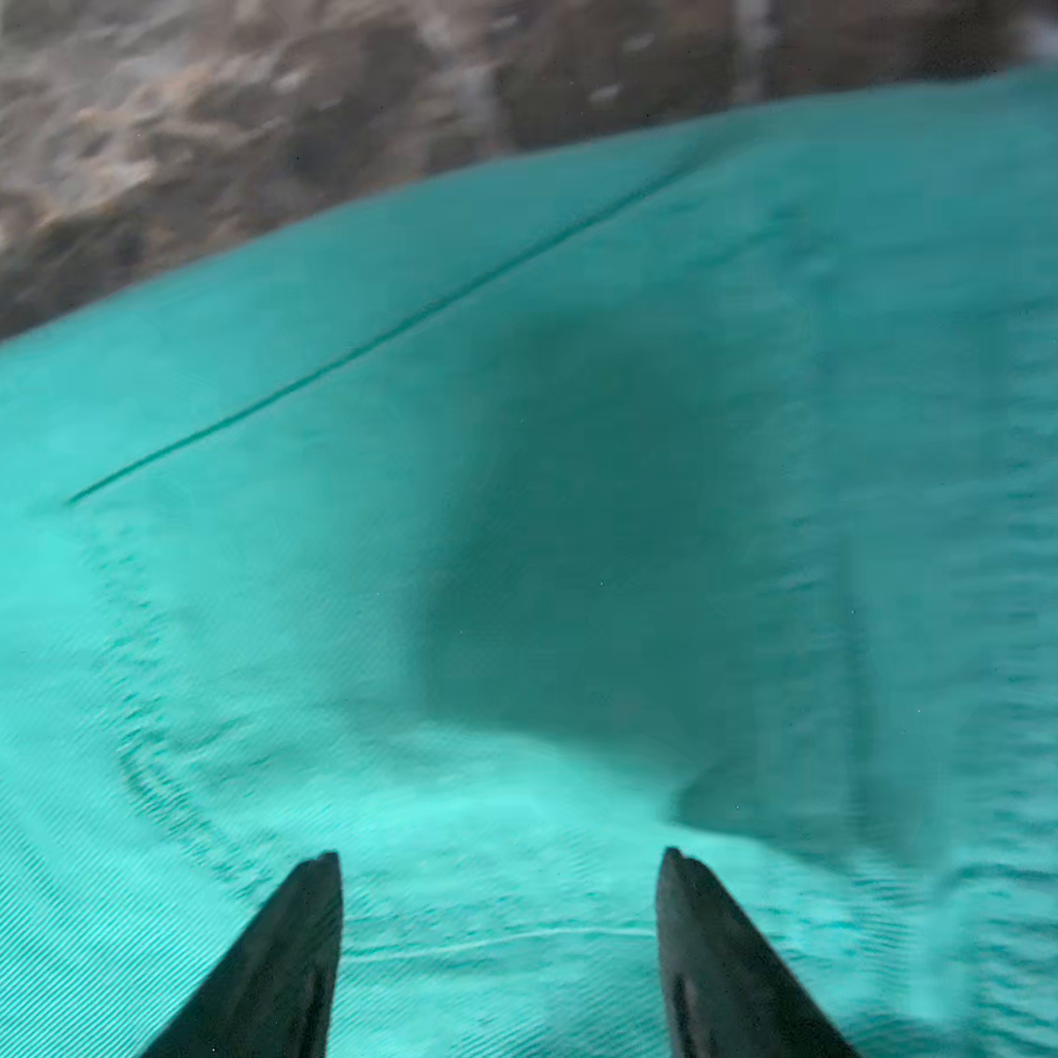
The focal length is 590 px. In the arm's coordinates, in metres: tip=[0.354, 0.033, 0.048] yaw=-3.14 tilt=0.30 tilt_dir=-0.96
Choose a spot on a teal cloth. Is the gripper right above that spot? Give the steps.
Teal cloth: pixel (738, 487)
Where the gripper would land: (525, 744)
Gap right in the image ≈ 0.039 m
Gap up in the image ≈ 0.056 m
Image right, in the arm's axes = (cos(yaw), sin(yaw)) = (cos(-3.14), sin(-3.14)) = (-1.000, -0.002)
Image up, in the arm's axes = (-sin(yaw), cos(yaw)) = (0.002, -1.000)
Move = gap right * image right + gap up * image up = 0.039 * (-1.000, -0.002) + 0.056 * (0.002, -1.000) = (-0.039, -0.056) m
Target = tip + move = (0.354, 0.033) + (-0.039, -0.056) = (0.315, -0.023) m
Distance to move = sqrt((-0.039)^2 + (-0.056)^2) = 0.068 m
Lined up (within 0.02 m)? 0.068 >= 0.02, so no
